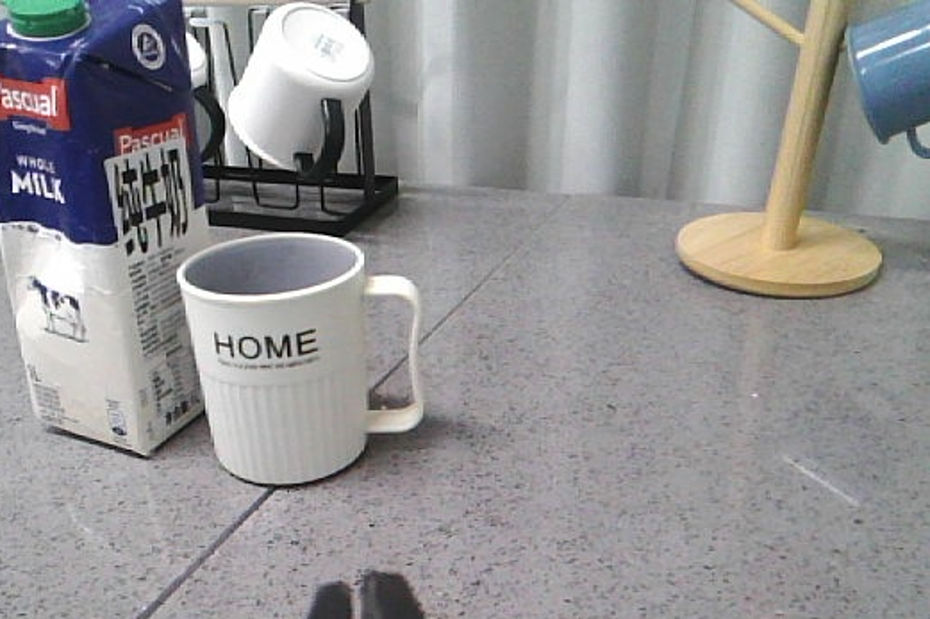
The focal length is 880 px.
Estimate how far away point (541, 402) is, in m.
0.458
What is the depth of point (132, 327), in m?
0.400
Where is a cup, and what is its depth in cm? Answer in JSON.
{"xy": [275, 302], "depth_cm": 35.6}
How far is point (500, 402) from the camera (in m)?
0.460
